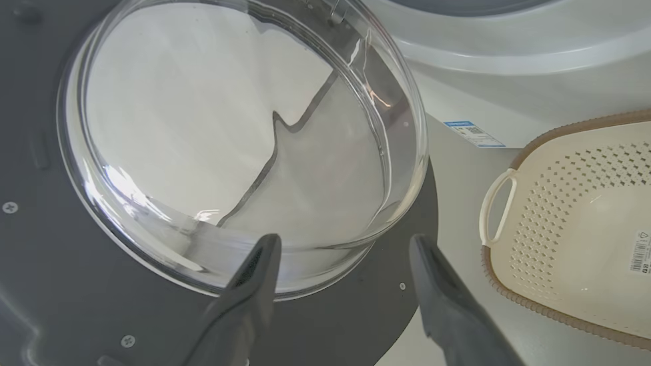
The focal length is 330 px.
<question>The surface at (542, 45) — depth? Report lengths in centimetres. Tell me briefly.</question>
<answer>The surface at (542, 45) is at a depth of 34.9 cm.</answer>
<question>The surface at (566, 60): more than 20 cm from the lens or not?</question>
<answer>yes</answer>
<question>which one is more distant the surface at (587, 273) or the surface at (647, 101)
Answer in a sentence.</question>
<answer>Comparing how far the surface at (587, 273) and the surface at (647, 101) are from the camera, the farther is the surface at (587, 273).</answer>
